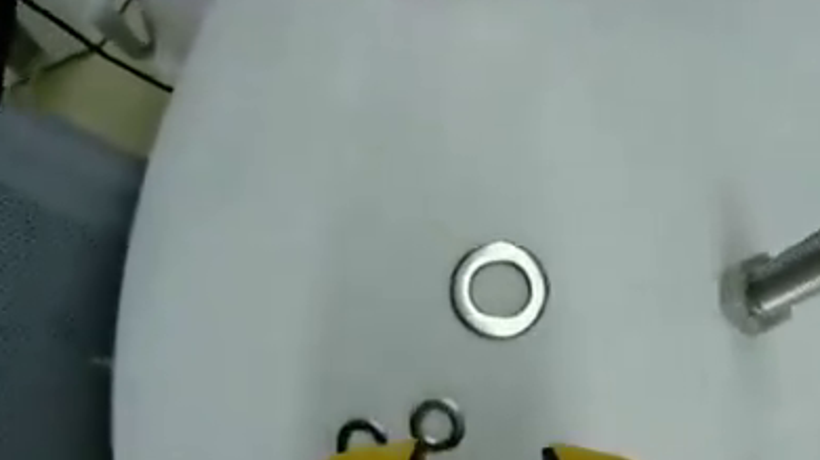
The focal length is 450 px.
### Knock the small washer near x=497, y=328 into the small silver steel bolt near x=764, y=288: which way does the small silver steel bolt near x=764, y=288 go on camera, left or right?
right

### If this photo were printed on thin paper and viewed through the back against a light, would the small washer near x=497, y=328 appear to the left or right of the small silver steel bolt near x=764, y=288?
right

